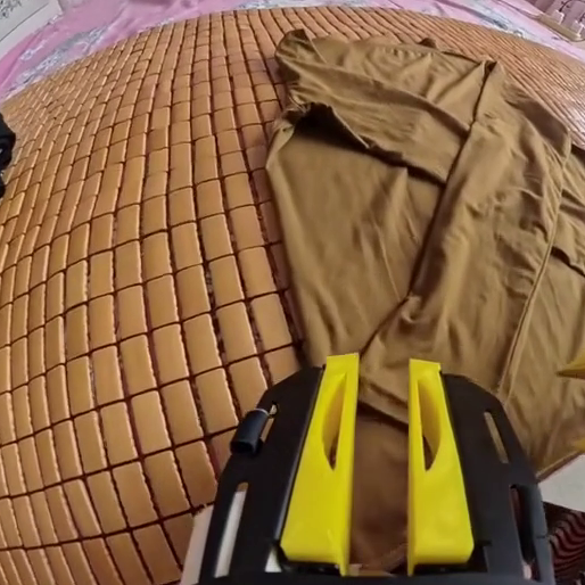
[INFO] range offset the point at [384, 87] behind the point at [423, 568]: 35.3 centimeters
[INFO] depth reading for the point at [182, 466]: 20.5 centimeters
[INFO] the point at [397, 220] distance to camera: 29.0 centimeters
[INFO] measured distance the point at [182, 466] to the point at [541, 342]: 31.9 centimeters
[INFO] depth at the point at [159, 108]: 40.0 centimeters
